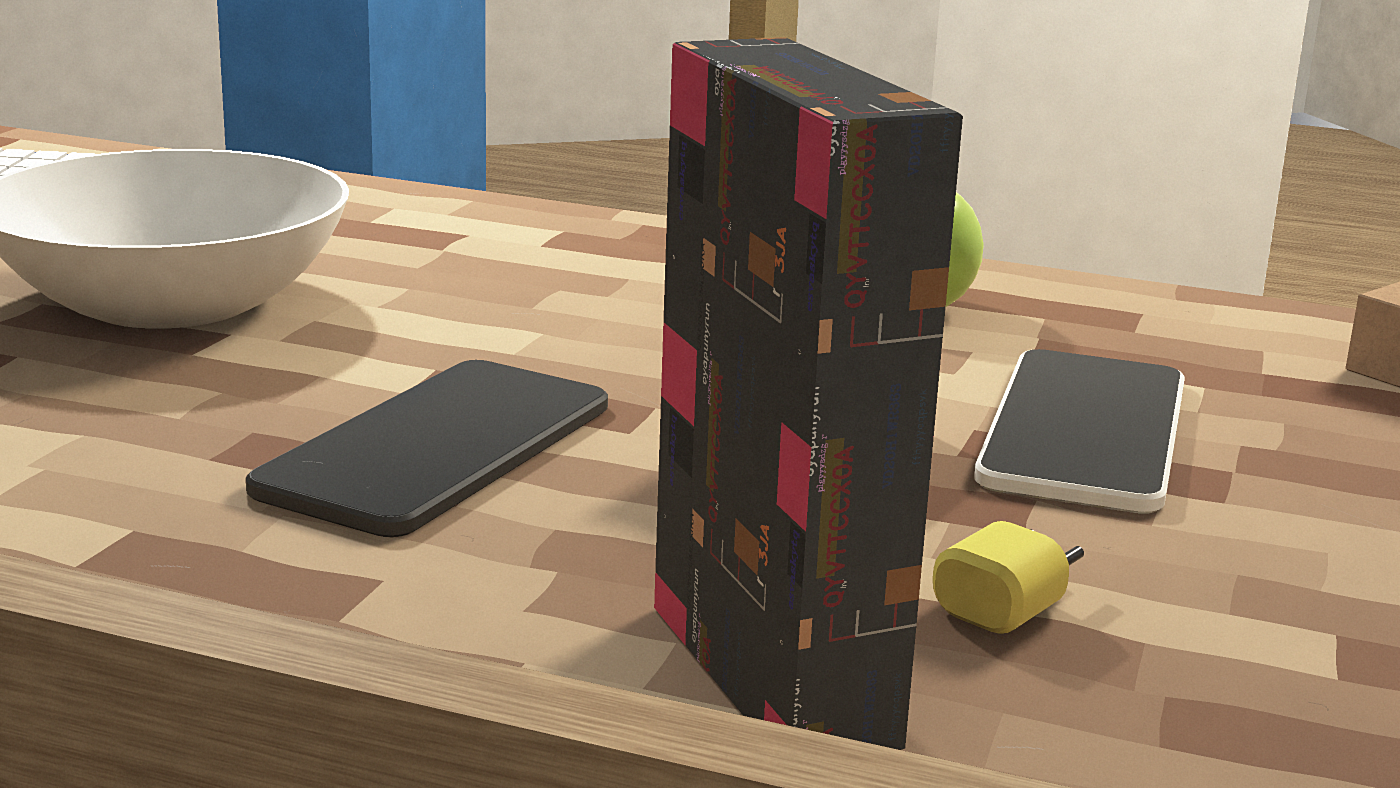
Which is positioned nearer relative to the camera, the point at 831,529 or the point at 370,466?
the point at 831,529

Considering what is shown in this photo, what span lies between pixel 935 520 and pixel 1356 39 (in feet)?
15.58

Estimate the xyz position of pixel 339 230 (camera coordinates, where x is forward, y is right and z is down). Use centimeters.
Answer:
(100.0, -19.5, -8.8)

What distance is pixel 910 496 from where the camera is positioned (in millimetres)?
506

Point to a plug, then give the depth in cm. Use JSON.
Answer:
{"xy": [1002, 576], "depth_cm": 59.6}

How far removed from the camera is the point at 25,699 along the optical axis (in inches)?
15.05

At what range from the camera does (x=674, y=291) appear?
564 millimetres

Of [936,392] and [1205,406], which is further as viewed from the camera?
[1205,406]

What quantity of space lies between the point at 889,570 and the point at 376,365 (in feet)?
1.19

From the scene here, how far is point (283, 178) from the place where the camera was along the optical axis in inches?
36.55

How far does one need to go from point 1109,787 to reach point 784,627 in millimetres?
104

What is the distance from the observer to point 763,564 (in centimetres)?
52.5

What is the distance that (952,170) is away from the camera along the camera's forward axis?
474mm

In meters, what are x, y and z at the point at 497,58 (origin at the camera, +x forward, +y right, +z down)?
(4.473, -0.490, -0.812)

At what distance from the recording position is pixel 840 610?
51.0 centimetres

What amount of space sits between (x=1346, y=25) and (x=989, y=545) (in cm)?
485.3

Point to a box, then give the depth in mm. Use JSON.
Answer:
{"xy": [800, 378], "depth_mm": 489}

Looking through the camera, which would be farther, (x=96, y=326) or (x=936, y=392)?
(x=96, y=326)

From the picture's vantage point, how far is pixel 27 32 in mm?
4121
